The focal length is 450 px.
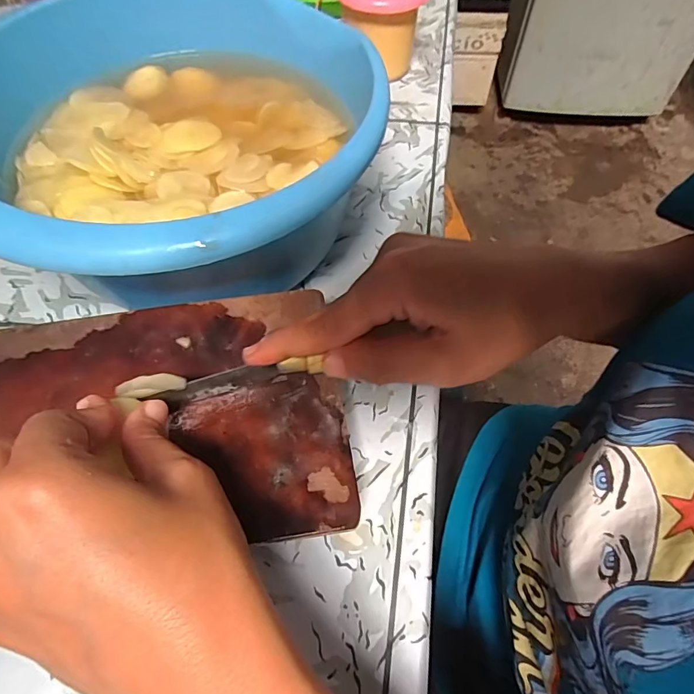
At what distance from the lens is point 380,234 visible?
1.145 feet

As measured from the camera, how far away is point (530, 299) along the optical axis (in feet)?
0.62

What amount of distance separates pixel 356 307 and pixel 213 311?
0.10 metres

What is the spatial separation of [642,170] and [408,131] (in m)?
1.58

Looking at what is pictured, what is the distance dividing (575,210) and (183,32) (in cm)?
143.7

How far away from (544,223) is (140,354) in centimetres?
146.6

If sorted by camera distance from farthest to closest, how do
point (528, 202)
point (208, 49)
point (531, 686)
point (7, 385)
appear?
point (528, 202), point (208, 49), point (531, 686), point (7, 385)

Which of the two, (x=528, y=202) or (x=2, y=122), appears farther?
(x=528, y=202)

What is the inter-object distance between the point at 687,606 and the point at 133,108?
401mm

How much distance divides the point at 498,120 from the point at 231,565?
6.318 feet

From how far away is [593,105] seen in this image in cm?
161.0

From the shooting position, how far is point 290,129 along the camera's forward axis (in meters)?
0.31

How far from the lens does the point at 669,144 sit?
66.58 inches

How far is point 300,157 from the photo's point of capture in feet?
0.96

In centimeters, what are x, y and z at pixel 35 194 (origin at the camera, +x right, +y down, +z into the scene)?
(-18.1, -8.7, 26.5)

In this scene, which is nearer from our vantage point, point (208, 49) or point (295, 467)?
point (295, 467)

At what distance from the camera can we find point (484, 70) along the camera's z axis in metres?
1.59

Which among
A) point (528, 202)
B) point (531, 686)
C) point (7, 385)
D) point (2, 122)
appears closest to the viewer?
point (7, 385)

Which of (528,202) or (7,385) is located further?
(528,202)

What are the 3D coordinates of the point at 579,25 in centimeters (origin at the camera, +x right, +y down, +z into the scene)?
(68.2, -93.6, 140.1)

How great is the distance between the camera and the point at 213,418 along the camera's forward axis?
0.23 meters

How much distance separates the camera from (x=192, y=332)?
0.818ft

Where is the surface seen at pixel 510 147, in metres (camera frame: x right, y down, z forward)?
(0.581, -0.705, 1.672)
